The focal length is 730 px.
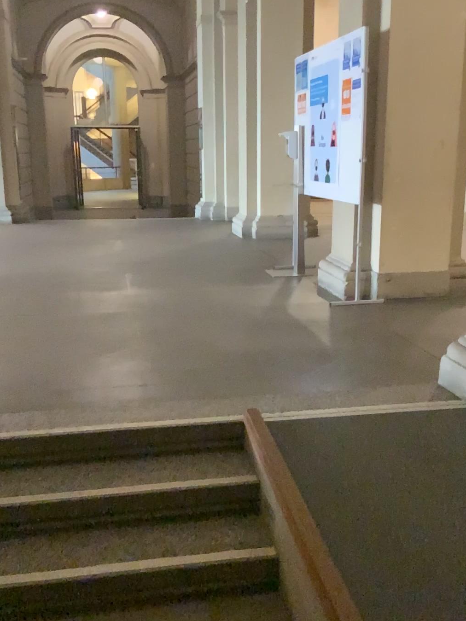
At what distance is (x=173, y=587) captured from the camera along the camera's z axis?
253 centimetres

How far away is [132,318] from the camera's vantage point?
16.1 feet

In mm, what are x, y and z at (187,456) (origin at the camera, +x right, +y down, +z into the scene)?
(-189, 608, 3041)

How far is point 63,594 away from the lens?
2448 mm

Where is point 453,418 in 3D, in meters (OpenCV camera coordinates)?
(0.96, 0.47, 3.14)

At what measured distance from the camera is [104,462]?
297cm

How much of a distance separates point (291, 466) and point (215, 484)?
1.05 feet

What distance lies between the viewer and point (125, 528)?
273 cm

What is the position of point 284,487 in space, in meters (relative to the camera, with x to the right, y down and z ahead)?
(0.18, 0.61, 2.50)

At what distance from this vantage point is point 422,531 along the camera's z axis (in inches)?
91.3

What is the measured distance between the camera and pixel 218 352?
4.10 meters

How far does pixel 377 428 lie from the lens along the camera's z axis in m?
3.04

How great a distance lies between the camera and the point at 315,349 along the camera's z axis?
13.7 feet
